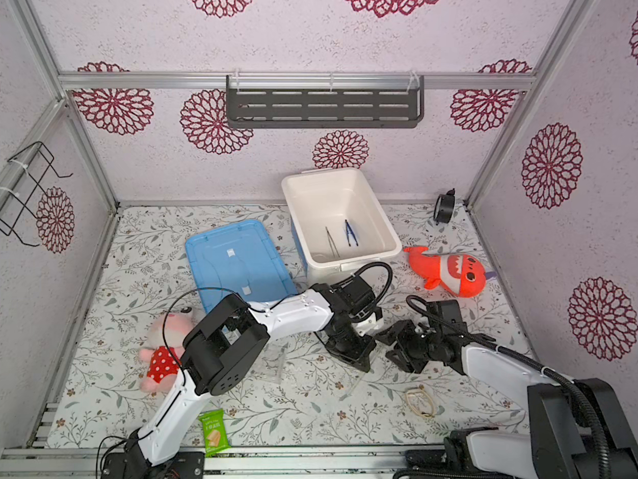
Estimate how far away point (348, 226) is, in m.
1.17
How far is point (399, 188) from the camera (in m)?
1.27
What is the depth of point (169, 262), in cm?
109.0
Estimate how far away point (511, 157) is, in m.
1.10
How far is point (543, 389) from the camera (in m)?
0.46
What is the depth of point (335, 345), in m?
0.80
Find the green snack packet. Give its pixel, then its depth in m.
(216, 436), 0.786 m
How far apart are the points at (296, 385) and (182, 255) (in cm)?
49.1
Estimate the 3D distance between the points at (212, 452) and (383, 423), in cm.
36.6
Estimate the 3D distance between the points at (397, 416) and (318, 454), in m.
0.19
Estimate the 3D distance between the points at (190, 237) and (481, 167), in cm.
92.7
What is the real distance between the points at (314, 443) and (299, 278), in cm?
41.4
